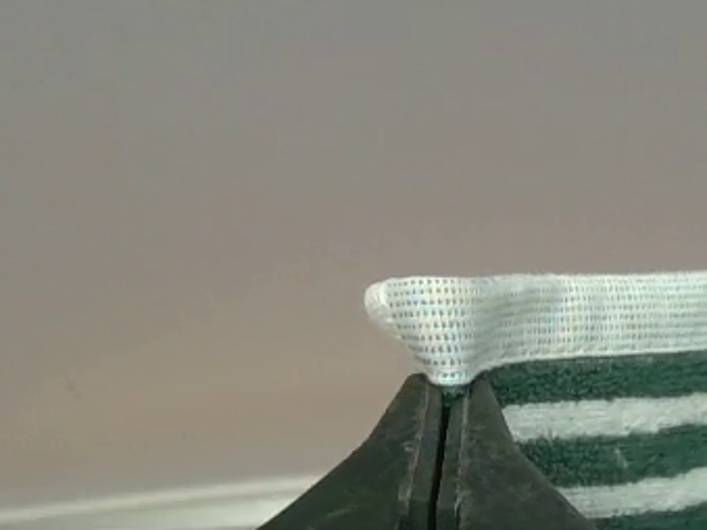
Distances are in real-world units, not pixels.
From pixel column 685, row 403 to pixel column 468, row 53 it is 153 mm.
The straight-line distance between pixel column 580, row 107 and pixel column 240, row 343 is 216 mm.
From where the picture was taken, pixel column 240, row 343 is about 423 mm away.
Pixel column 685, row 403 lies at roughly 169 mm from the camera.
In camera coordinates, pixel column 580, row 107 has a depth of 292 mm.
Of pixel column 207, row 476 and pixel column 603, row 28, the one sitting further away is pixel column 207, row 476.
